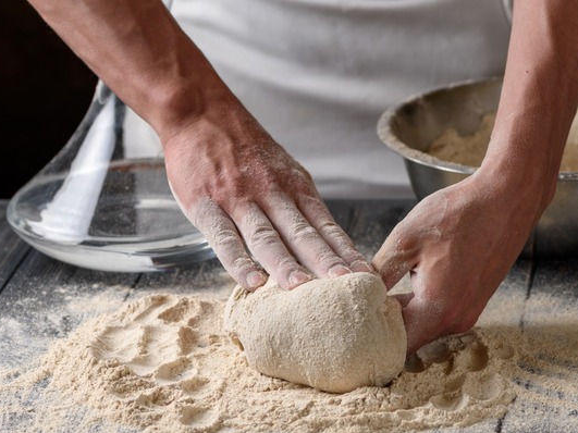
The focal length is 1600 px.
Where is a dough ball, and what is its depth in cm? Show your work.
Pixel: (320, 332)
Opposite edges: (224, 323), (405, 338)
Size in the image = sqrt((405 - 224)^2 + (338 - 323)^2) = 182 px
Physical size: about 14.5 cm
Distance from the camera = focal length * physical size / size in the image = 1600 * 14.5 / 182 = 127.5 cm
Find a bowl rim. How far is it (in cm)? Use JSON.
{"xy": [563, 176], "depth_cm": 142.0}
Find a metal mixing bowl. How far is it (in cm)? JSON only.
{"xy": [577, 194], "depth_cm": 143.6}
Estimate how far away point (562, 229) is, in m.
1.471
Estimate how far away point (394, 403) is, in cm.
126.6
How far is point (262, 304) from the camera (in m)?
1.305
